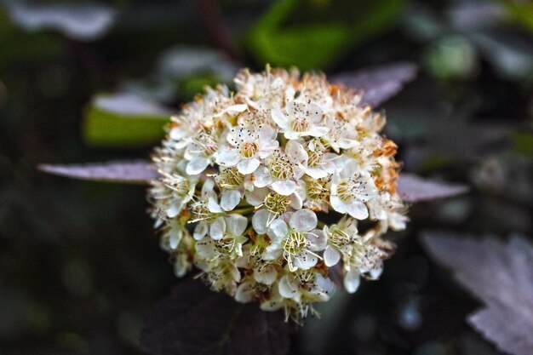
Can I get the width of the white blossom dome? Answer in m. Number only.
0.043
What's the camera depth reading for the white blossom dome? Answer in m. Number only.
0.158
